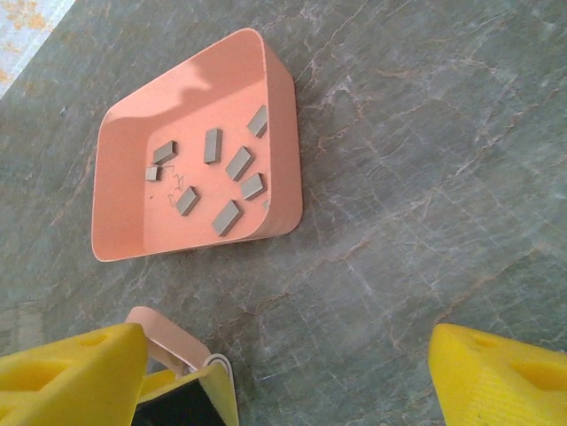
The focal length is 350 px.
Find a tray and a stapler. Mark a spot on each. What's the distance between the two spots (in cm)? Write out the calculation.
Tray: at (124, 151), depth ≈ 30.8 cm
Stapler: at (164, 337), depth ≈ 20.2 cm
Offset in the image plane ≈ 14.7 cm
Depth offset = 30.8 - 20.2 = 10.6 cm
Straight-line distance = √(offset in the image plane² + depth offset²) = √(14.7² + 10.6²) = 18.1 cm
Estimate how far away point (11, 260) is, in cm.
47.7
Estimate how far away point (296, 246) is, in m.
0.22
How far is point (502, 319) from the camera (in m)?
0.15
